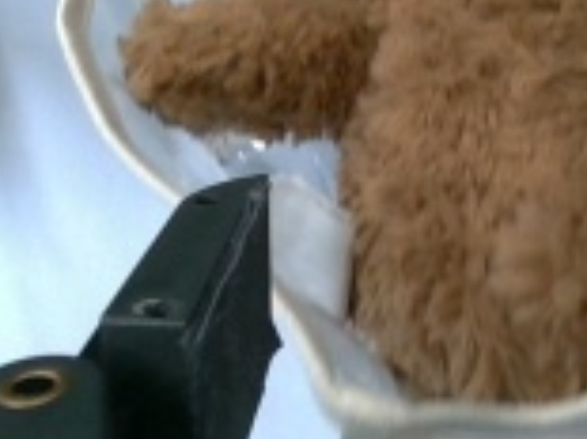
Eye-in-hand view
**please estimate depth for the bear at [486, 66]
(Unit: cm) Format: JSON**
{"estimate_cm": 20.6}

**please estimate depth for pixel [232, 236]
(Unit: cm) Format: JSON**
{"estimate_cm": 8.9}

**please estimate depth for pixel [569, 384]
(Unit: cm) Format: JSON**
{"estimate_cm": 17.0}

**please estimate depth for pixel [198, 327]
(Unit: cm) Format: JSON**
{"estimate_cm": 7.4}

